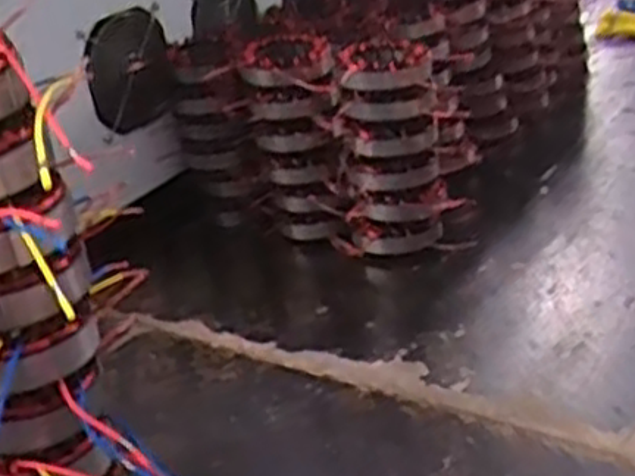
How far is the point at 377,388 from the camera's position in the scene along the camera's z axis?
27.40 inches

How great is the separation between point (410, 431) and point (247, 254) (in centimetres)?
36.8

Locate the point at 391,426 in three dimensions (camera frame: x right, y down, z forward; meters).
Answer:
(0.051, 0.131, 0.657)

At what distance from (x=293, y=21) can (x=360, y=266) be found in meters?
0.286

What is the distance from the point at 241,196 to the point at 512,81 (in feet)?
1.236

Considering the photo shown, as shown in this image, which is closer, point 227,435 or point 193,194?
point 227,435

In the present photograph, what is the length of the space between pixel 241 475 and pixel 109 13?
49.1 cm

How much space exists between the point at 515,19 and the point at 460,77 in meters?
0.109

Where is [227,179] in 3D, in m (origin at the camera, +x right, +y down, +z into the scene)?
(-0.093, -0.060, 0.995)

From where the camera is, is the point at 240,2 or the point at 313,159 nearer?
the point at 313,159

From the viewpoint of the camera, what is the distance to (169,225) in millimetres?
956

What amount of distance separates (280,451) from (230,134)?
393 mm

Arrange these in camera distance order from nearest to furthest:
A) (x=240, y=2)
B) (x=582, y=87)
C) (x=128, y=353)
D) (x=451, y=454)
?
1. (x=451, y=454)
2. (x=128, y=353)
3. (x=240, y=2)
4. (x=582, y=87)

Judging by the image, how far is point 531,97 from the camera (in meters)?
1.173

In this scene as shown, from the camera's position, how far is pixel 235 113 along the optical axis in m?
0.928

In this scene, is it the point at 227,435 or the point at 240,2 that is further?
the point at 240,2

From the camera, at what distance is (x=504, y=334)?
2.479 feet

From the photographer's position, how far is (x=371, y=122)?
860 mm

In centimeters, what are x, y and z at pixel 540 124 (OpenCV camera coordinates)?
(28.0, -14.4, 118.9)

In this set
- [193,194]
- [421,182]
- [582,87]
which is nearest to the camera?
[421,182]

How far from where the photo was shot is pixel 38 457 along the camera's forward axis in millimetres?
555

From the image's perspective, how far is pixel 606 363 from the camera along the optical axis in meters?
0.695

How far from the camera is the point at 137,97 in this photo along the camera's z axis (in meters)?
0.947
